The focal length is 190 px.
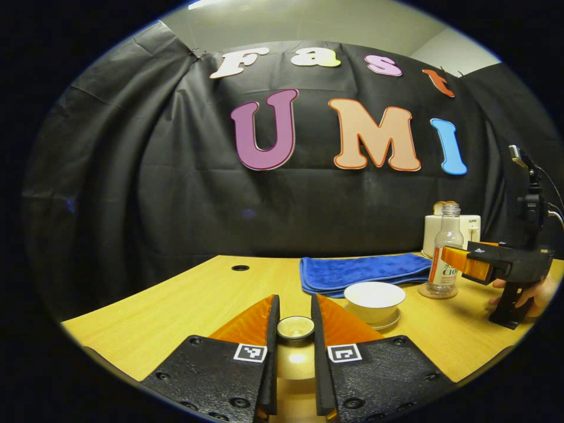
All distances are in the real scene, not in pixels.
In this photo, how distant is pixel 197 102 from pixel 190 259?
72.1 cm

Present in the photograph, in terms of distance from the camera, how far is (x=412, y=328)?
0.515 feet

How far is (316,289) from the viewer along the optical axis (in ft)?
1.041

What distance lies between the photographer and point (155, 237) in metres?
0.543

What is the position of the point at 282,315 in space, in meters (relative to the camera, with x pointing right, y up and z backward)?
(-0.003, -0.181, -0.250)

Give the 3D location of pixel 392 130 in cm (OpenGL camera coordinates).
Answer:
(38.4, 33.3, -52.9)

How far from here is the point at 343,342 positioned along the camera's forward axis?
6.9cm

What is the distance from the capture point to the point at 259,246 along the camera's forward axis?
25.04 inches

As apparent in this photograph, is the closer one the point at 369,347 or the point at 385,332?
the point at 369,347

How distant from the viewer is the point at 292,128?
52.1cm

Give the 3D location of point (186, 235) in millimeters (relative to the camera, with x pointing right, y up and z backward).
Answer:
(-350, -95, -619)

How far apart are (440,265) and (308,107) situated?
0.656 metres

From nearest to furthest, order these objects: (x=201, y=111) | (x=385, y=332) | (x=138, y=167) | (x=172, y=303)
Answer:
1. (x=385, y=332)
2. (x=172, y=303)
3. (x=138, y=167)
4. (x=201, y=111)

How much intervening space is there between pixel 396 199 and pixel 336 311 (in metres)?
0.577

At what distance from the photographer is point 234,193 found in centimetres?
63.0

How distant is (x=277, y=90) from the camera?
590 mm

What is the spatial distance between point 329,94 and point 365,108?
148mm

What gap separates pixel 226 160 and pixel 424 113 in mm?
826

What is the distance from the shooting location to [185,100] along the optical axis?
0.587 meters

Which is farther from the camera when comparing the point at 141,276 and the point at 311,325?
the point at 141,276

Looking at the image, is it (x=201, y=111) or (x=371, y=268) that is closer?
(x=371, y=268)

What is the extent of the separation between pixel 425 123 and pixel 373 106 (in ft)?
0.782

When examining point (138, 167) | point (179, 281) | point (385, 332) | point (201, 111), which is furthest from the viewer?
point (201, 111)
